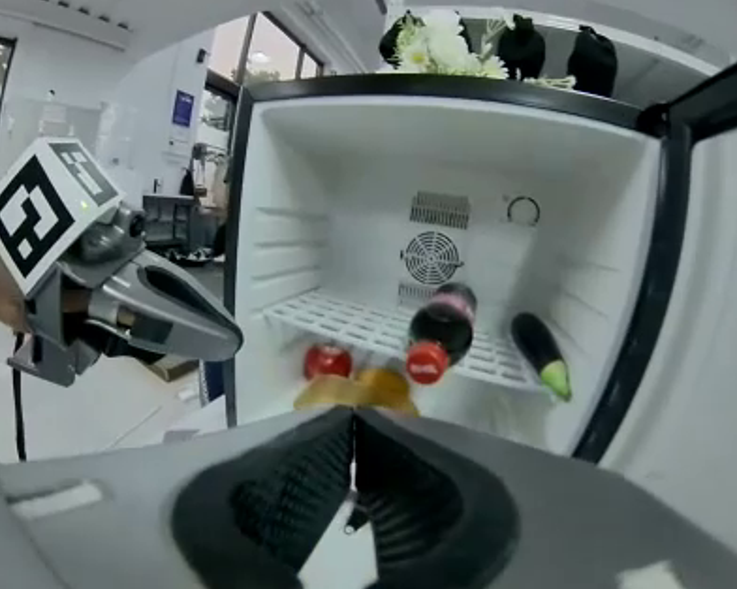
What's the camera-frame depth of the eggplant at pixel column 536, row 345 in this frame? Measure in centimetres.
30.7
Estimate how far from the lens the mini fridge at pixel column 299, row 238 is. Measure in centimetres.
39.3
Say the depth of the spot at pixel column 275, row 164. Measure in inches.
11.8
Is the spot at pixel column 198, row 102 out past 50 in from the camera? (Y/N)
Y
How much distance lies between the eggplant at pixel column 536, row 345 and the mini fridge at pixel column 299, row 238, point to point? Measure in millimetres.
338
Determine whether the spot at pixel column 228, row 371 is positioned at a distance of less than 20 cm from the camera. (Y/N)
N
